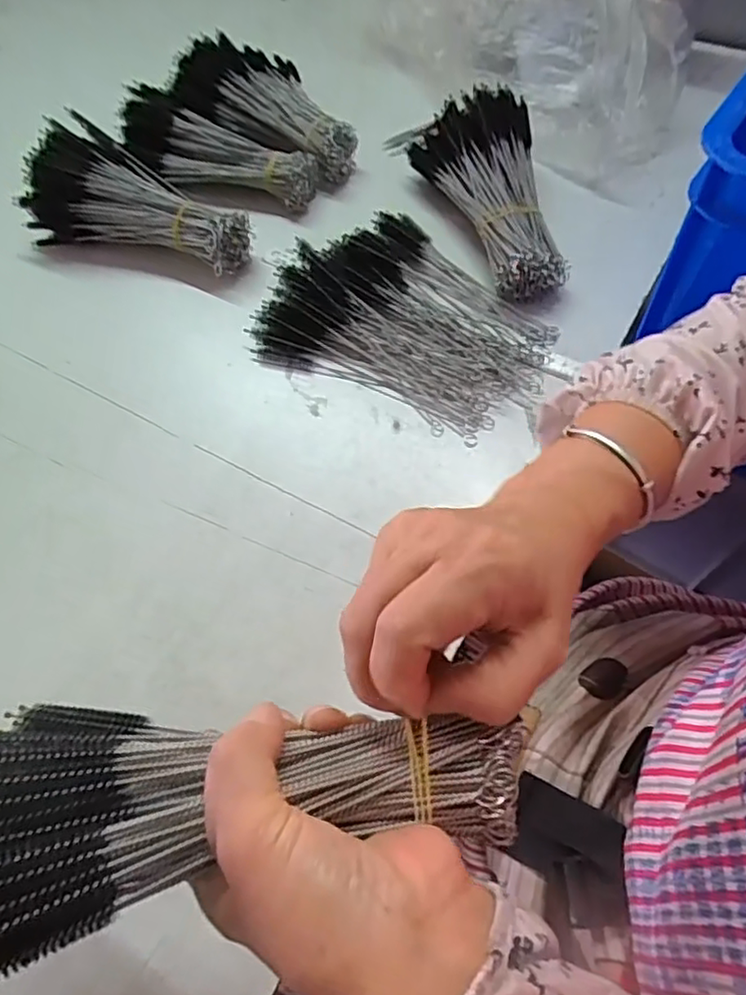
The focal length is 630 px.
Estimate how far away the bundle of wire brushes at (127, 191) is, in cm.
56.0
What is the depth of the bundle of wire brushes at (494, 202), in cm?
55.1
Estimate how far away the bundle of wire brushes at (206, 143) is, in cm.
60.5
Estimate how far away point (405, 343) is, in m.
0.498
